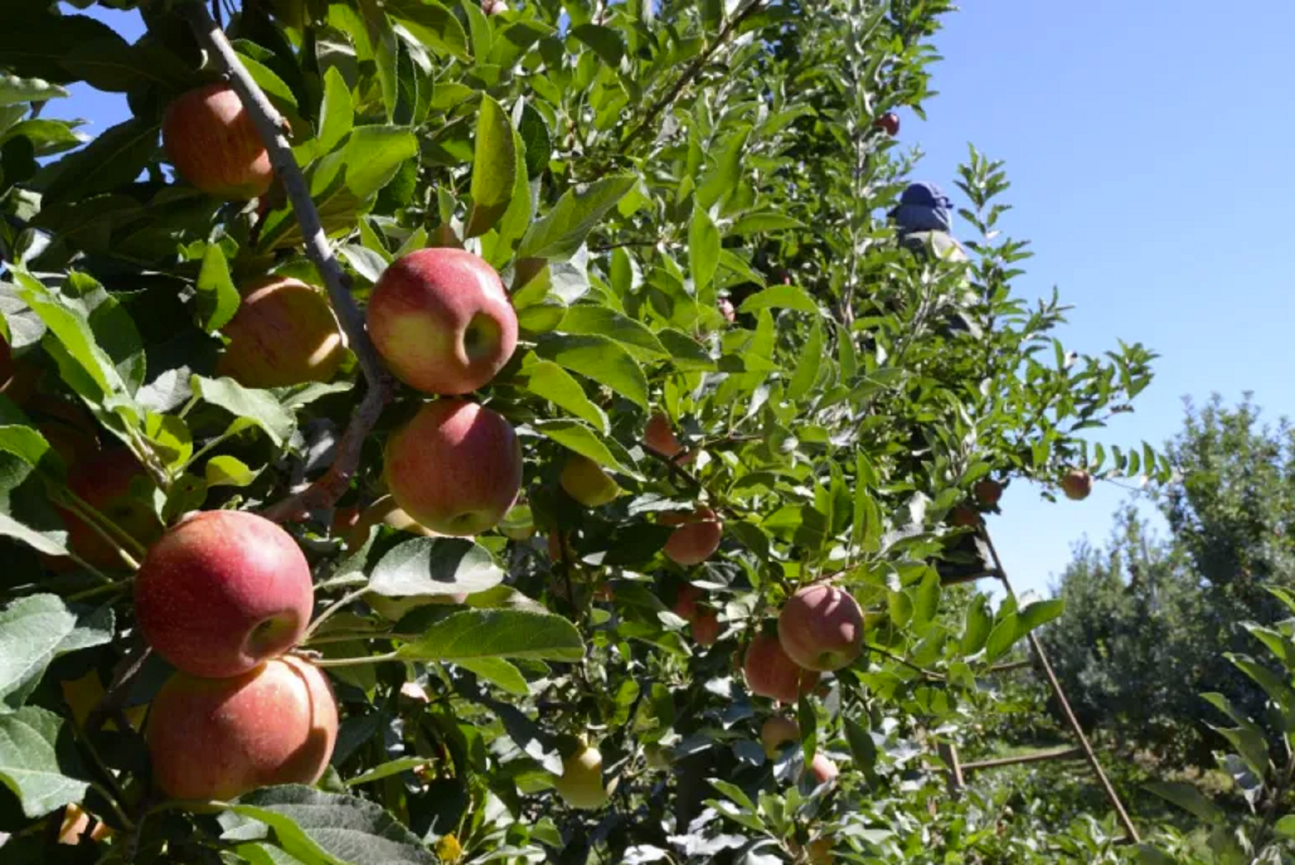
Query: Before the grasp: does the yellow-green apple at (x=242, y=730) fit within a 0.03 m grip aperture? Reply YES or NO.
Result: NO
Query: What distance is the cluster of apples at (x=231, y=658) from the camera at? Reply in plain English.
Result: Looks like 0.561 m.
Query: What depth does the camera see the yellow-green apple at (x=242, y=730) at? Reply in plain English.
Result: That's 0.567 m.
